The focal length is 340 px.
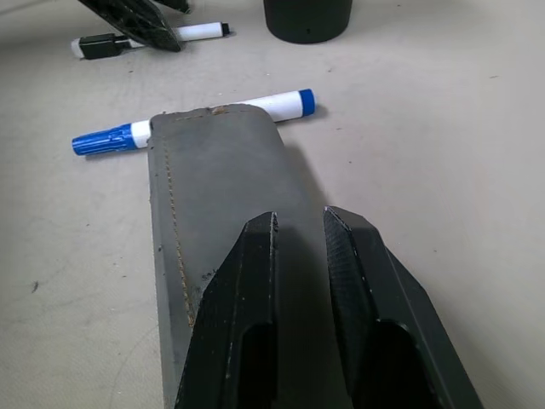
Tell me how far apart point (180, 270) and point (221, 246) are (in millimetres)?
13

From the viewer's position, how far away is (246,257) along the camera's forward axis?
71 millimetres

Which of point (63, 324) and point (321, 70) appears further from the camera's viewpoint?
point (321, 70)

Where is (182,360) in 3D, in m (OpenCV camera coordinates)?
(-0.020, 0.036, 0.077)

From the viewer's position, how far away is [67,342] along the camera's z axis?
0.112 metres

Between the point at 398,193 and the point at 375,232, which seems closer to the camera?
the point at 375,232

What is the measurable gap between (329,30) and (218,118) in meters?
0.108

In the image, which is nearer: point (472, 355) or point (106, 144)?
point (472, 355)

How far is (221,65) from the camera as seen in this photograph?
199 mm

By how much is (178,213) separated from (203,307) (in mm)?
49

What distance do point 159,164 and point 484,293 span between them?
0.397ft

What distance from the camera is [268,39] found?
0.211 metres

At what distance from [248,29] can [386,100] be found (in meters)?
0.107

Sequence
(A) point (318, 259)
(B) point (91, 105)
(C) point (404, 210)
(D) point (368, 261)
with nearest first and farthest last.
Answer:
1. (D) point (368, 261)
2. (A) point (318, 259)
3. (C) point (404, 210)
4. (B) point (91, 105)

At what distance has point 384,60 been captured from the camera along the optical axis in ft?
0.625

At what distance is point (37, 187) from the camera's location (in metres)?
0.155

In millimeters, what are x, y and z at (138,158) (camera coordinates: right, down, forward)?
(-62, -22, 160)

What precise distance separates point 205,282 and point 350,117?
115 mm

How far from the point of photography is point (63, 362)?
0.108 meters

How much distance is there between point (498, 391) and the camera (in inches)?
3.79

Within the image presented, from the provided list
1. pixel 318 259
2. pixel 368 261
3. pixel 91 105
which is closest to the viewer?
pixel 368 261

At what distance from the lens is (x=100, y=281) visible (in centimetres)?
12.4

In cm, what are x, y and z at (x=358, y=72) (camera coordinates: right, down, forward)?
(5.0, -7.3, 18.6)
